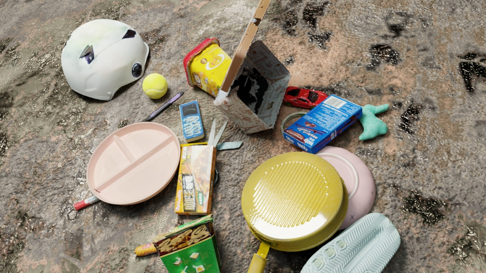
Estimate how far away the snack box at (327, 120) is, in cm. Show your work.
Opposite edges: (295, 145), (353, 103)
Real span ≈ 15.5 cm
Span in pixels = √((353 − 295)² + (145 − 103)²) = 72 px
Focal length ≈ 390 px
Distance = focal length × real span / span in pixels = 390 × 15.5 / 72 = 84.0 cm
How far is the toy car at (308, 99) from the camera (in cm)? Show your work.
Opposite edges: (285, 90), (326, 97)
Real span ≈ 9.8 cm
Span in pixels = √((326 − 285)² + (97 − 90)²) = 42 px
Distance = focal length × real span / span in pixels = 390 × 9.8 / 42 = 91.0 cm
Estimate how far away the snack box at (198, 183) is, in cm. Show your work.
Opposite edges: (198, 143), (191, 214)
Real span ≈ 15.6 cm
Span in pixels = √((198 − 191)² + (214 − 143)²) = 71 px
Distance = focal length × real span / span in pixels = 390 × 15.6 / 71 = 85.7 cm
